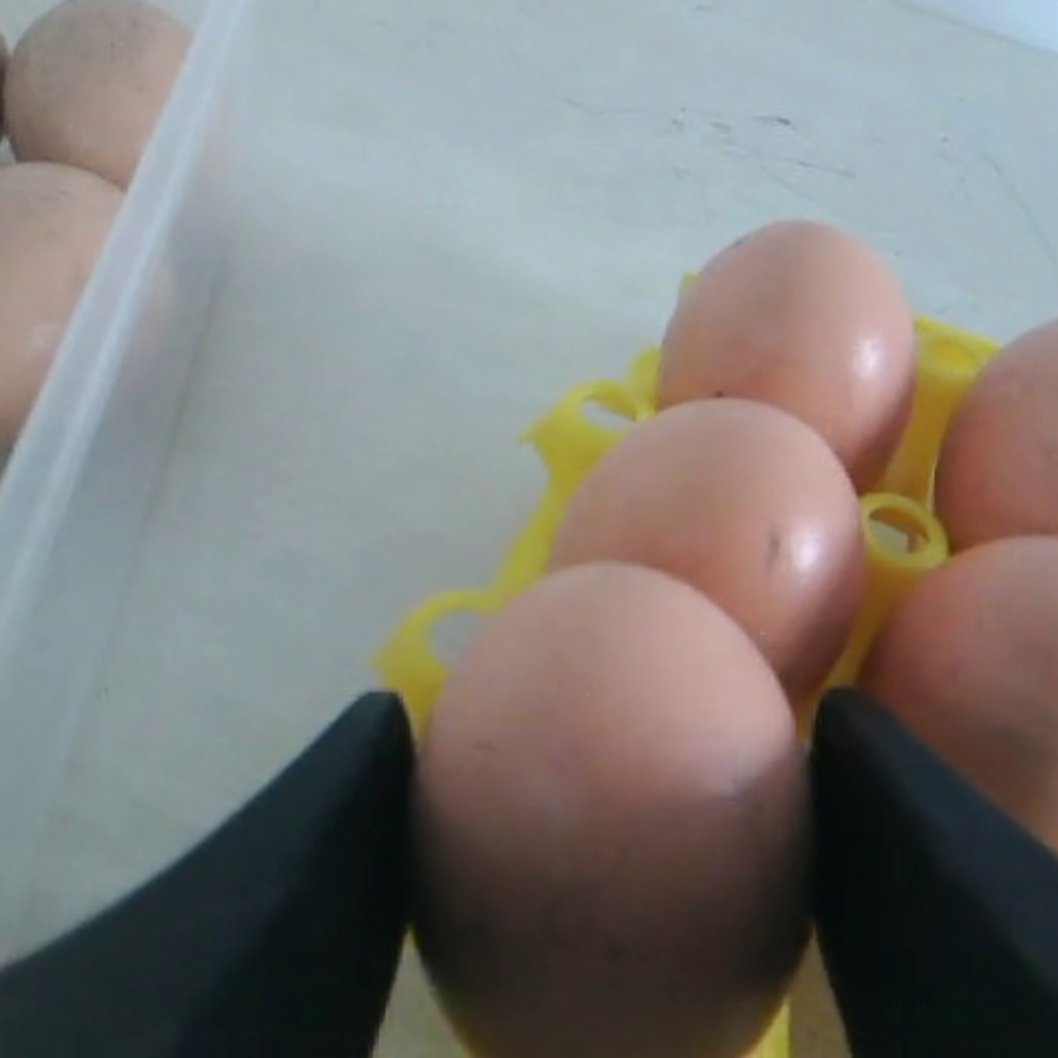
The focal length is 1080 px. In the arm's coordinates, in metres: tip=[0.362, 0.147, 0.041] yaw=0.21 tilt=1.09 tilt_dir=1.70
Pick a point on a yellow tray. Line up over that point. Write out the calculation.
Yellow tray: pixel (935, 386)
Going straight down, the gripper lands at: (610, 770)
Error right in the picture ≈ 0.047 m
Error up in the picture ≈ 0.061 m
Picture right, in the arm's axes = (cos(yaw), sin(yaw)) = (cos(0.21), sin(0.21)) = (0.978, 0.208)
Picture up, in the arm's axes = (-sin(yaw), cos(yaw)) = (-0.208, 0.978)
Move = error right × picture right + error up × picture up = 0.047 × (0.978, 0.208) + 0.061 × (-0.208, 0.978) = (0.033, 0.069) m
Target = tip + move = (0.362, 0.147) + (0.033, 0.069) = (0.395, 0.216) m
Length of the move = √(0.033² + 0.069²) = 0.076 m
Lined up before the move (within 0.02 m)? 0.076 ≥ 0.02, so no
